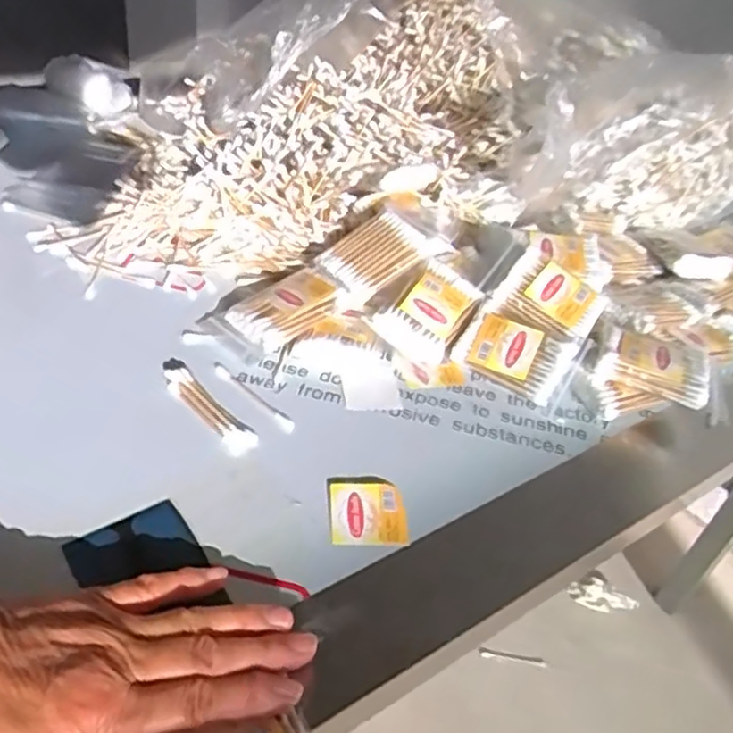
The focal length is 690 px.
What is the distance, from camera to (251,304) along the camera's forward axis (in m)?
0.49

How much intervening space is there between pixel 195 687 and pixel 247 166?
0.42 m

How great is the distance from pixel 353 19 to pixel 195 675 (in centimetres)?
75.2

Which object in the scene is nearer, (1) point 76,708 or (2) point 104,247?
(1) point 76,708

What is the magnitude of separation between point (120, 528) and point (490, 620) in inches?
7.90

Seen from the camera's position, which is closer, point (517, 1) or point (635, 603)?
point (517, 1)

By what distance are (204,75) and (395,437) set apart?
0.52 metres

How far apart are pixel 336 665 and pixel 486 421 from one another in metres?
0.20

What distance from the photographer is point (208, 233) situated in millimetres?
568

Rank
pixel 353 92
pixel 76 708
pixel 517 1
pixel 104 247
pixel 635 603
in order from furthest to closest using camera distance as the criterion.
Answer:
pixel 635 603 > pixel 517 1 > pixel 353 92 > pixel 104 247 > pixel 76 708

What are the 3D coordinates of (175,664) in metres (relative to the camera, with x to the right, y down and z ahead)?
(-0.081, 0.126, 0.294)

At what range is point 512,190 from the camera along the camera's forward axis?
2.094 ft

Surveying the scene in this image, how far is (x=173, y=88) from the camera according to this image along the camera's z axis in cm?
79.0

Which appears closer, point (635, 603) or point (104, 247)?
point (104, 247)

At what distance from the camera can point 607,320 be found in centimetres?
52.2

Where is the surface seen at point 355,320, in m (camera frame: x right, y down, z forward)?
(-0.008, -0.033, 0.497)

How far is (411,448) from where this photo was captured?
17.41 inches

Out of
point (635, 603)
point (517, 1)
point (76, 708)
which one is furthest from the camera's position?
point (635, 603)

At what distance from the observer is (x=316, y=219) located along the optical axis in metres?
0.58

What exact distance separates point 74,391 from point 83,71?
17.37 inches

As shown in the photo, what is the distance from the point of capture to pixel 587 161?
2.109 feet

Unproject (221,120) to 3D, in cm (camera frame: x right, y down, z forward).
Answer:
(-13.9, -23.7, 66.7)

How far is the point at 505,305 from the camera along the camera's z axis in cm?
51.1
